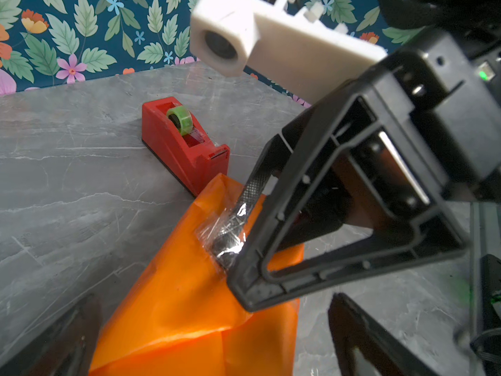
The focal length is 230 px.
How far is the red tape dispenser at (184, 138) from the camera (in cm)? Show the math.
Real size ≈ 7.9 cm
Opposite edges: (161, 161), (200, 124)
Size in pixels = sqrt((200 - 161)^2 + (161 - 124)^2) = 54 px
Distance = focal length * real size / size in pixels = 230 * 7.9 / 54 = 33.6 cm
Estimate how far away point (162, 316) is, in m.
0.107
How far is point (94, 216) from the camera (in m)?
0.283
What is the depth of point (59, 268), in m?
0.235
